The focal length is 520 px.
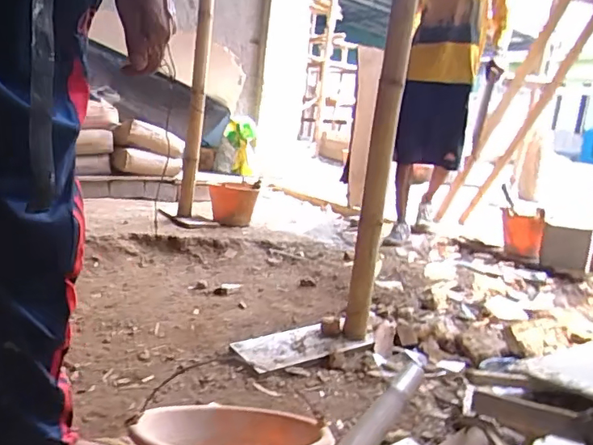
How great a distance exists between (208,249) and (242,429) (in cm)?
141.7

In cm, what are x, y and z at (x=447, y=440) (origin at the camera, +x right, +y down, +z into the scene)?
(31.6, 45.7, 108.6)

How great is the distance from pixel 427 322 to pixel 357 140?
34.42 inches

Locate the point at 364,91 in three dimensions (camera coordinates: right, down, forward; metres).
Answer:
(0.286, -0.546, 2.166)

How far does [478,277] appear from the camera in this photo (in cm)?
230.1

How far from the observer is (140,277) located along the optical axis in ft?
6.134

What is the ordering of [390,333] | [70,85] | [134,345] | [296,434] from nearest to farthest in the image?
1. [70,85]
2. [296,434]
3. [134,345]
4. [390,333]

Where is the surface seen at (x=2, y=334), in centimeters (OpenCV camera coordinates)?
(-38.5, 14.7, 67.8)

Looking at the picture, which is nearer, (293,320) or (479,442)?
(479,442)

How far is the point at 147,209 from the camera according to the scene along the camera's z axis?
9.128 ft

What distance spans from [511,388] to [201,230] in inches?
55.82

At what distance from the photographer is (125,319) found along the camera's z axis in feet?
4.921

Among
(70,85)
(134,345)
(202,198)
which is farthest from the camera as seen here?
(202,198)

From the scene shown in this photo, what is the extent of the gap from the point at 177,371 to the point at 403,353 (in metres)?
0.624

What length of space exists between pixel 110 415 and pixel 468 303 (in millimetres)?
1282

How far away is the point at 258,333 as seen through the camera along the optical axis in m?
1.550

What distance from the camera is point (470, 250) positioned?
105.55 inches

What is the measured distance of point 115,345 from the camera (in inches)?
53.40

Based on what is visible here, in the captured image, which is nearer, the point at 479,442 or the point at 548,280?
the point at 479,442

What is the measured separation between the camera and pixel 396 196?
280.8cm

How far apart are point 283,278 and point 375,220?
64.7 centimetres

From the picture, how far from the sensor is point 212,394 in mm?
1196

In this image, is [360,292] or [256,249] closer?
[360,292]
